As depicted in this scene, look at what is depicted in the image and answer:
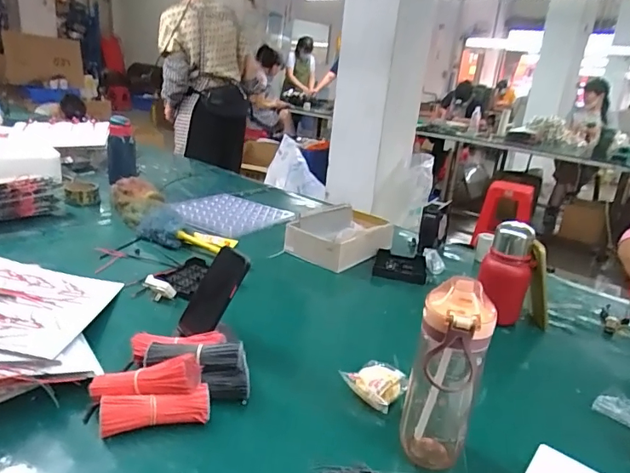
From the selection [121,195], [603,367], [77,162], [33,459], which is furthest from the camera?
[77,162]

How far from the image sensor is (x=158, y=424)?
0.55 m

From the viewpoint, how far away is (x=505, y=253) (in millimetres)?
822

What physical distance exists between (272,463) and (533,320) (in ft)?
1.93

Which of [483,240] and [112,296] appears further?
[483,240]

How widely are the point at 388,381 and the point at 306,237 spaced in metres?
0.46

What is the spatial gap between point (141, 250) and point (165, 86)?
1.32 m

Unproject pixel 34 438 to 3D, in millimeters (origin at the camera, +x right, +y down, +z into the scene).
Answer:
(-302, 217, 510)

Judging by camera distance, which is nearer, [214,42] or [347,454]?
[347,454]

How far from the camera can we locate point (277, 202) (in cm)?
144.6

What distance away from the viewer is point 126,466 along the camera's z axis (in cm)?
48.8

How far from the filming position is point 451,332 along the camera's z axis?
462 millimetres

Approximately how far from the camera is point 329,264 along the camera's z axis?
39.77 inches

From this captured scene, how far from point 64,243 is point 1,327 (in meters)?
0.47

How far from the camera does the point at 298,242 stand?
105.0cm

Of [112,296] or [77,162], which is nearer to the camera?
[112,296]

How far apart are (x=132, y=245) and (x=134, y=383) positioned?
0.53 m

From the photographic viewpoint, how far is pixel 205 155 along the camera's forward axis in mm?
2297

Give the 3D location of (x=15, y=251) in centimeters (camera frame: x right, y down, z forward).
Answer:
(-60.5, 3.0, 95.9)

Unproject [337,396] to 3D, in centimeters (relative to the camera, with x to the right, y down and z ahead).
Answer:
(3.0, 21.5, 63.9)

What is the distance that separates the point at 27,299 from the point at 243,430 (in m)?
0.38

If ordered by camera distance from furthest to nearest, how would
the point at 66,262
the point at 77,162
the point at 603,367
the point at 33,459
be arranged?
1. the point at 77,162
2. the point at 66,262
3. the point at 603,367
4. the point at 33,459

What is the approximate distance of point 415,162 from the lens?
268.1 centimetres
